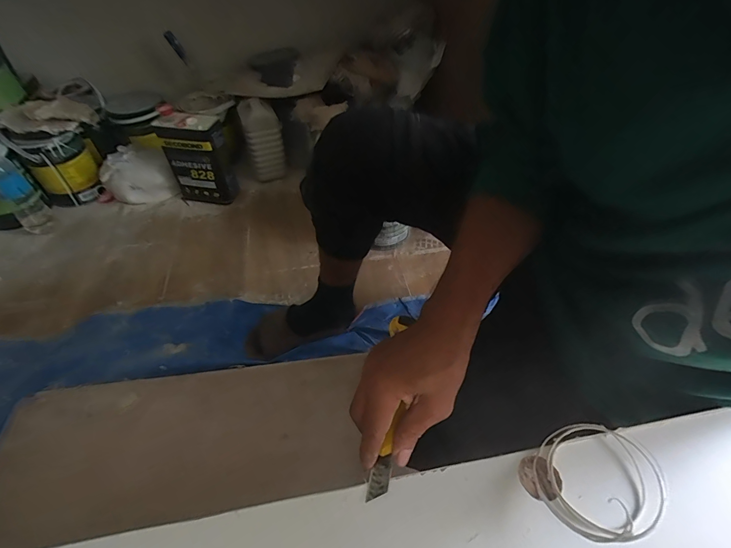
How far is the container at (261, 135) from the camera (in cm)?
112.8
